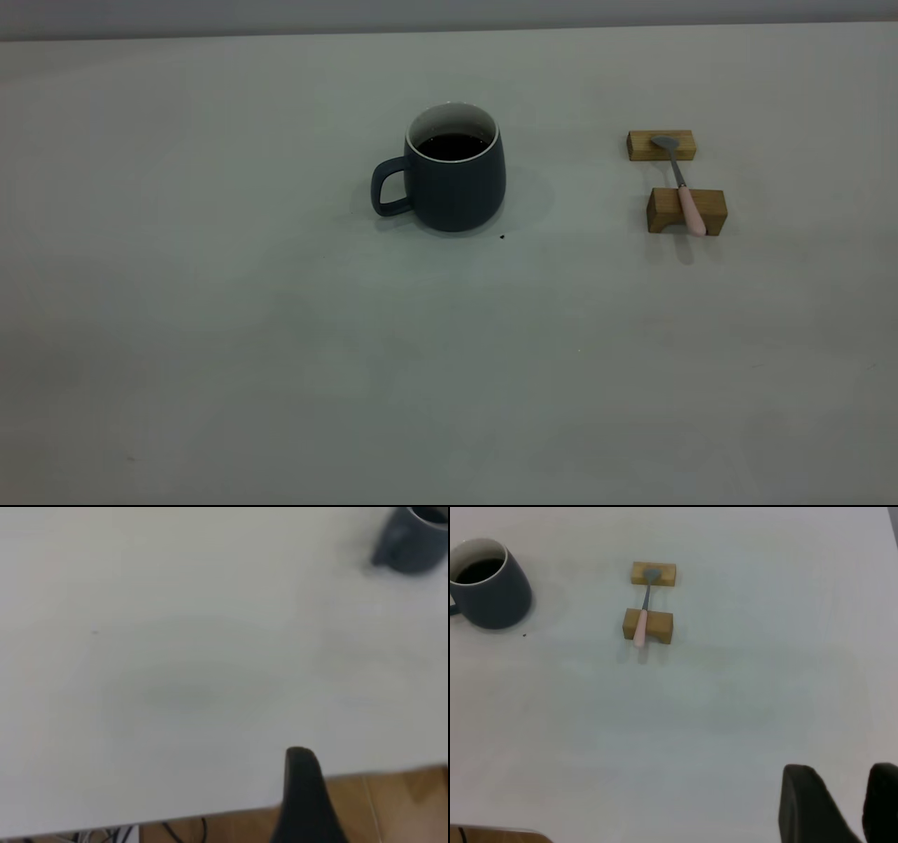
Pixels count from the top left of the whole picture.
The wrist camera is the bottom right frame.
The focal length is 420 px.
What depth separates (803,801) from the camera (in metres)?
0.100

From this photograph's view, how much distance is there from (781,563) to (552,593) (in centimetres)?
32.7

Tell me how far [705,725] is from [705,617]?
0.155 m

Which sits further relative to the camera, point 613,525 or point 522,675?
point 613,525

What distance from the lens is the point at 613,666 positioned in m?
0.532

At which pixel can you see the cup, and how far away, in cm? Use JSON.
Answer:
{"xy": [490, 587], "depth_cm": 49.9}

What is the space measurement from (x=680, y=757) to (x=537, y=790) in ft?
0.514

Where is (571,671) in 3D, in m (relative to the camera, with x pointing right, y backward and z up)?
(-0.123, -0.528, 0.009)

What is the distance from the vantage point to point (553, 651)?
1.779 feet

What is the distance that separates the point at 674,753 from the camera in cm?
47.9

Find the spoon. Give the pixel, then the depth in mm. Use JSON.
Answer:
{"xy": [642, 612], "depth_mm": 532}

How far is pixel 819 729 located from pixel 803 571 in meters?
0.242

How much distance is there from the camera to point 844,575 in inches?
23.89

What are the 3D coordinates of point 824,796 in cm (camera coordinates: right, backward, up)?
(3.7, -10.4, -2.8)

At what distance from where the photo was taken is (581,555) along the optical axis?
62.0cm

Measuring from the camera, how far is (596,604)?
22.79 inches

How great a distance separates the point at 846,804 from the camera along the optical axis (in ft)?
1.493

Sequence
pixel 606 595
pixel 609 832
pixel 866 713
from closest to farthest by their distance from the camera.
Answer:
pixel 609 832
pixel 866 713
pixel 606 595
